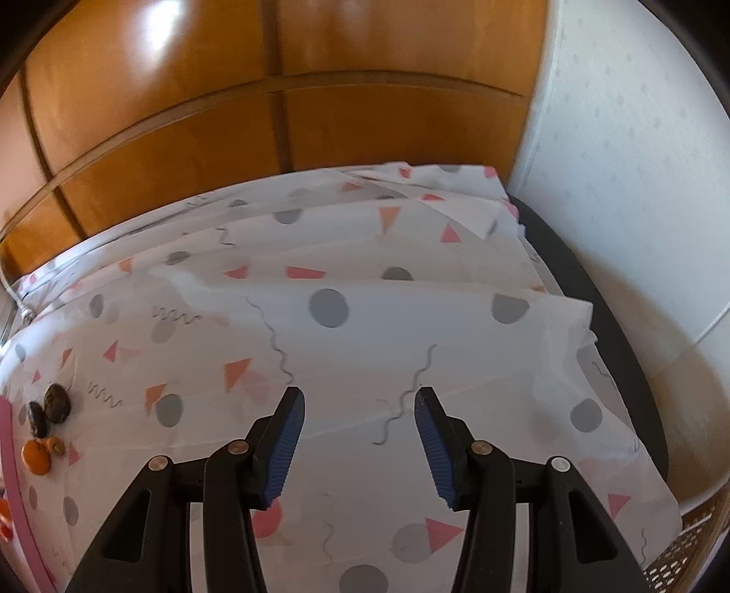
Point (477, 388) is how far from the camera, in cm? ~19.6 centimetres
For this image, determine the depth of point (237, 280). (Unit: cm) ~23.3 centimetres
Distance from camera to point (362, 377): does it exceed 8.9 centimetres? yes
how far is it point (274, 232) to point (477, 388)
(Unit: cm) ~23.2 centimetres
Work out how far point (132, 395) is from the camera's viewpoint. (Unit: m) ~0.188 metres
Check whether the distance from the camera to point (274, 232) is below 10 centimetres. no
